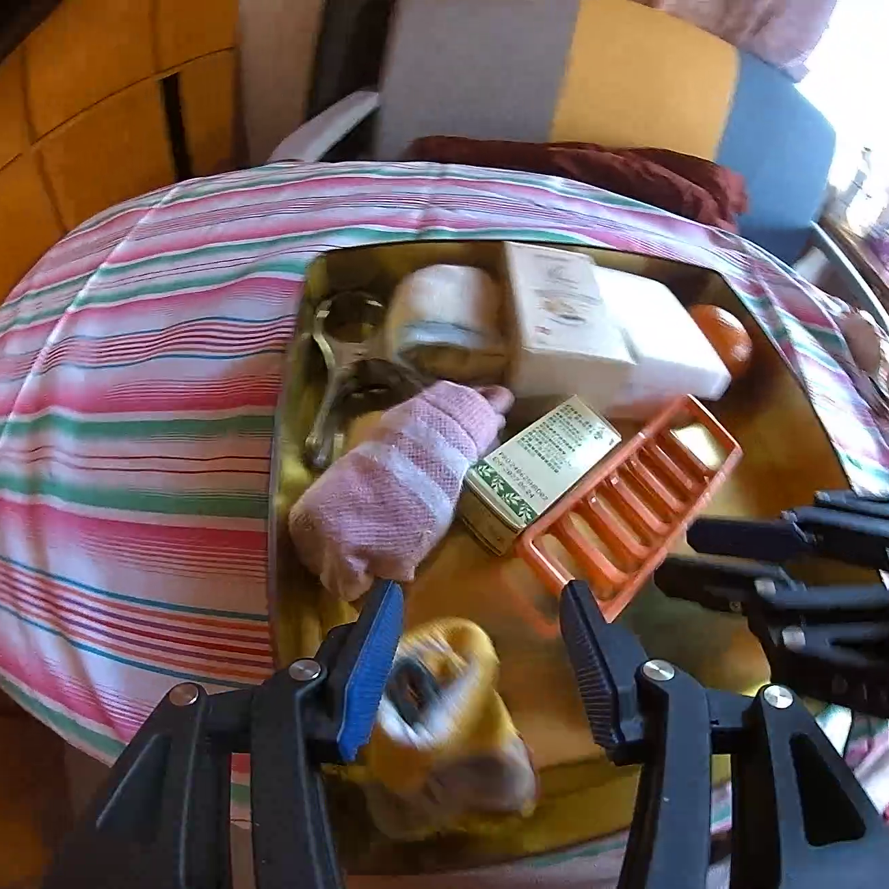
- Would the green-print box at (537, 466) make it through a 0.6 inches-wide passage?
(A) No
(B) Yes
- A
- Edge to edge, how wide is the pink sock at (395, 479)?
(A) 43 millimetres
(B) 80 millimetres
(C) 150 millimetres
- A
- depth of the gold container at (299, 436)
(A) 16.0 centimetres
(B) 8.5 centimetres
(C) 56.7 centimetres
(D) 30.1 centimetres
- A
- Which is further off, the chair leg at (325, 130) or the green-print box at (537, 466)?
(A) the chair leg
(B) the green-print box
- A
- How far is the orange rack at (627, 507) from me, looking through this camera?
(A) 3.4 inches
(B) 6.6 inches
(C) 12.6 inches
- B
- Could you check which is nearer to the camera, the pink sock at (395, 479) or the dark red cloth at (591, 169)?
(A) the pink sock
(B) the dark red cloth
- A
